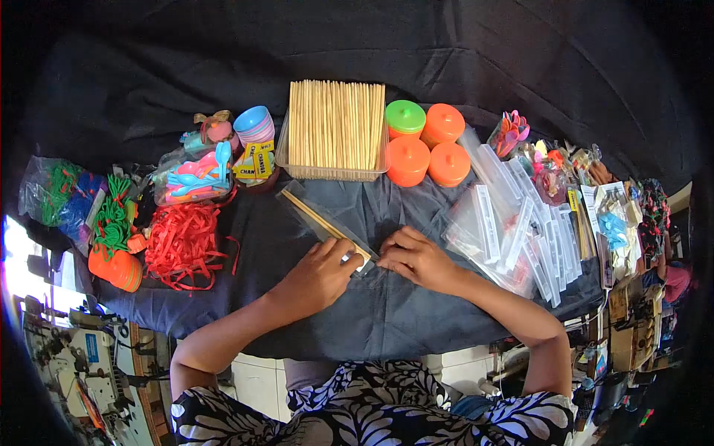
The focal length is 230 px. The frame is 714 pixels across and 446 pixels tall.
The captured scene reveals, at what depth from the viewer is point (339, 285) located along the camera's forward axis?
0.968 ft

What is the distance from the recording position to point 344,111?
393 millimetres

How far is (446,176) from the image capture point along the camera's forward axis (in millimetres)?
409

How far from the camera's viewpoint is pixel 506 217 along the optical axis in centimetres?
39.7

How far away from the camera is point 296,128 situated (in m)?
0.387

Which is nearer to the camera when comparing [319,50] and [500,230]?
[319,50]

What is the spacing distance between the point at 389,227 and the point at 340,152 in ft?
0.526

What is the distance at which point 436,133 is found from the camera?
1.350 feet

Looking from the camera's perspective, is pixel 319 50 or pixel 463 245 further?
pixel 463 245

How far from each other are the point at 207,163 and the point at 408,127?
39.9 cm

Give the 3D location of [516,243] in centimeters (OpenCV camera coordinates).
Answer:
(30.8, 3.5, 36.3)

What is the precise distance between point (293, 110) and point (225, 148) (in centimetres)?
15.2

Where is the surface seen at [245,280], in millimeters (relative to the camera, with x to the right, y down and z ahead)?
(-184, 93, 343)

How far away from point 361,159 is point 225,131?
0.955 ft

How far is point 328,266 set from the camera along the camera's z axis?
29.2cm

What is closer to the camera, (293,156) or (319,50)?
(319,50)

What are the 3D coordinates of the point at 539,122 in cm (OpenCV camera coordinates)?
(51.2, -28.8, 43.6)

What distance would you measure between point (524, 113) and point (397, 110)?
36.9cm

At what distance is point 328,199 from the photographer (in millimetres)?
407

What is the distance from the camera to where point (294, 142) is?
39.1cm

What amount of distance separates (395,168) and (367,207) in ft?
0.283
